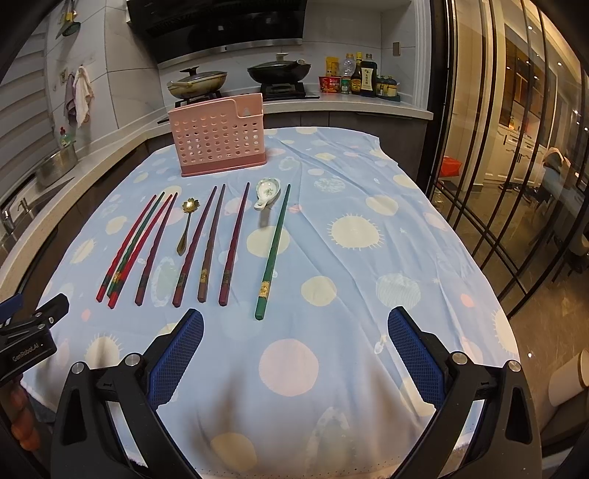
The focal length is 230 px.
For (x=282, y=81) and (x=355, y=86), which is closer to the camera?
(x=282, y=81)

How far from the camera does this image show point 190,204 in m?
0.318

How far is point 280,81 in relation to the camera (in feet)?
2.940

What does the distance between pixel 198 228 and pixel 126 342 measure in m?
0.176

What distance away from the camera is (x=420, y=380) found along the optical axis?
7.2 cm

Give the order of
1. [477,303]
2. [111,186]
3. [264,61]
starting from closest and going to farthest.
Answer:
[477,303] < [111,186] < [264,61]

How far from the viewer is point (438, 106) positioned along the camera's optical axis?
0.803 metres

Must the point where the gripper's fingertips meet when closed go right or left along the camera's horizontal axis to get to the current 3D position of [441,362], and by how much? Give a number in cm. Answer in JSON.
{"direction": "right", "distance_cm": 5.3}

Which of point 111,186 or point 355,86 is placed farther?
point 355,86

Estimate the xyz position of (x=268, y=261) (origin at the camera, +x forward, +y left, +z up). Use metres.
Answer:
(0.245, 0.030, -0.015)

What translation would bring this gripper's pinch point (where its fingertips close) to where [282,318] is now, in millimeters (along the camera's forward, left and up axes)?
(66, 13, -26)

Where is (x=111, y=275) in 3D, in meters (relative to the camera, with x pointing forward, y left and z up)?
(0.231, 0.247, -0.037)

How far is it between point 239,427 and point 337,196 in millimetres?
316

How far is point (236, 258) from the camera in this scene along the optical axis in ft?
0.822

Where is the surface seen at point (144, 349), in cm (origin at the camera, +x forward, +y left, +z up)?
(16.5, 14.2, -9.6)

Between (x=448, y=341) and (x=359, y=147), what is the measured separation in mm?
489

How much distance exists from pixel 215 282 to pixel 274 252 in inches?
2.90

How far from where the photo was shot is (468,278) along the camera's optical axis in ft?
0.709

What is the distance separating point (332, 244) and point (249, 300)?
11.5 cm

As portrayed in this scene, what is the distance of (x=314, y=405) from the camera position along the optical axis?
0.451ft

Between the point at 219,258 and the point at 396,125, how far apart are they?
3.313 feet

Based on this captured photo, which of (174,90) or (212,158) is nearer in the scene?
(212,158)

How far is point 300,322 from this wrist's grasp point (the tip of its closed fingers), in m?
0.068

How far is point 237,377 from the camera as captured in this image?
154 millimetres

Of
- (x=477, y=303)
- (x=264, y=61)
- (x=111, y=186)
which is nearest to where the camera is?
(x=477, y=303)

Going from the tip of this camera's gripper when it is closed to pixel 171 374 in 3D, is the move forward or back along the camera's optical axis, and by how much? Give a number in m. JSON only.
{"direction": "back", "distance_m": 0.057}

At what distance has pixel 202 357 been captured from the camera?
16.6cm
